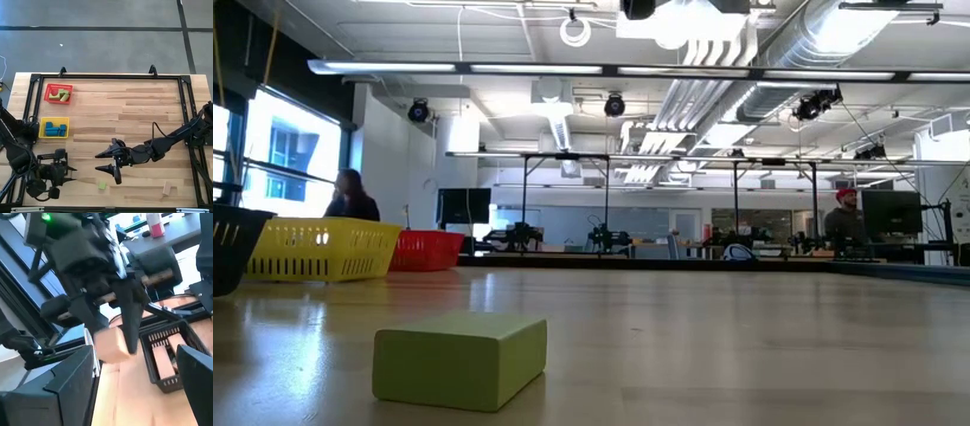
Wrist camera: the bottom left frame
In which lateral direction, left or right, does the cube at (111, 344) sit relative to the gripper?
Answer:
left
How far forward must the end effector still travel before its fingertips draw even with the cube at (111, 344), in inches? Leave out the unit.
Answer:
3.3
